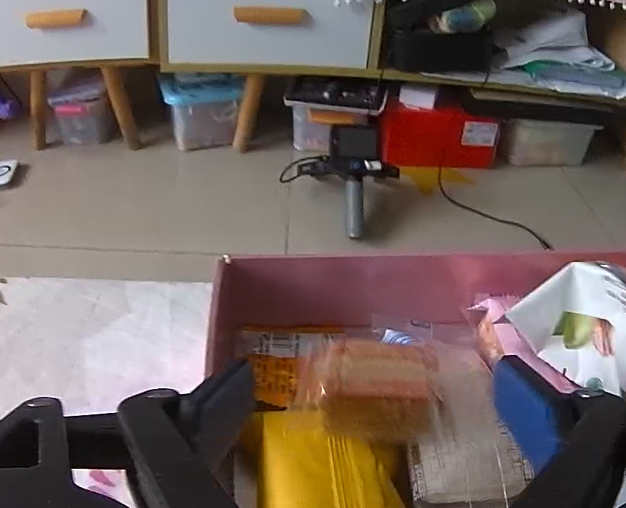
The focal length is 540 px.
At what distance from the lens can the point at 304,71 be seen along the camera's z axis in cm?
94.6

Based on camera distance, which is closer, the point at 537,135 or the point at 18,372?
the point at 18,372

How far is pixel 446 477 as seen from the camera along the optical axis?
0.534 feet

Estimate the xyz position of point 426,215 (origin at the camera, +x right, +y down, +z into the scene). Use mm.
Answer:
(198, -67, 934)

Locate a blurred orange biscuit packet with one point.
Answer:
(377, 387)

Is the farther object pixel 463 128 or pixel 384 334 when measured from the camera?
pixel 463 128

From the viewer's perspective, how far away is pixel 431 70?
0.933m

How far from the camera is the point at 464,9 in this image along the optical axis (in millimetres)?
843

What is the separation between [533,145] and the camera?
3.489 feet

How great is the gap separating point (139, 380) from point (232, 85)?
86.3 cm

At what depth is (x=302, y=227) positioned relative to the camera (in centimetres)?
89.6

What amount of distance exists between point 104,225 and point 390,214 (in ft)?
1.625

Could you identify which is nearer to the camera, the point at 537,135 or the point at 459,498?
the point at 459,498

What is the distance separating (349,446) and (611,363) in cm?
9.9

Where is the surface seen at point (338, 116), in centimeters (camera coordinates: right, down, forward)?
(4.6, -26.0, 100.6)

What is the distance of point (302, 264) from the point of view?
242mm

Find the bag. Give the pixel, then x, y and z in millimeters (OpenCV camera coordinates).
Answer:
[587,329], at (104, 30, 187)

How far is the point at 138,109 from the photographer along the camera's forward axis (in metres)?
1.074

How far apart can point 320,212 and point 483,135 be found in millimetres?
375
